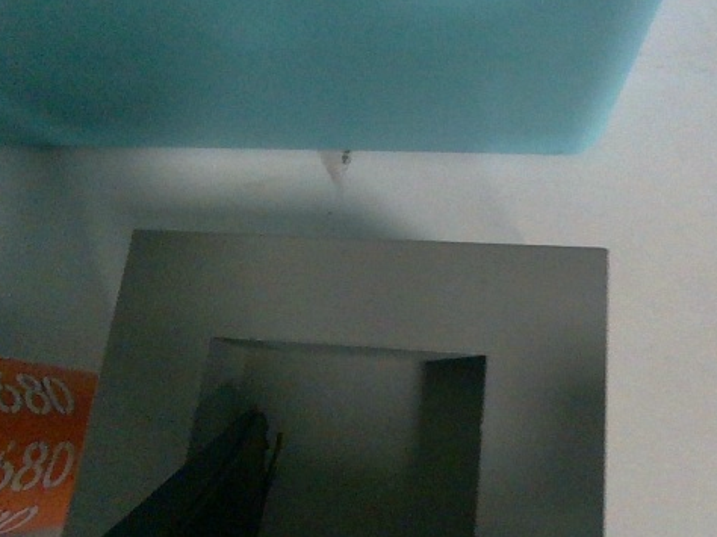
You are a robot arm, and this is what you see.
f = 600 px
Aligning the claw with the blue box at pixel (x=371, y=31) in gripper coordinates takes 2.3cm to the left and 5.0cm up.
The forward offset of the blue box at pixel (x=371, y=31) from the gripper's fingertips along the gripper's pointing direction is 7.3cm.
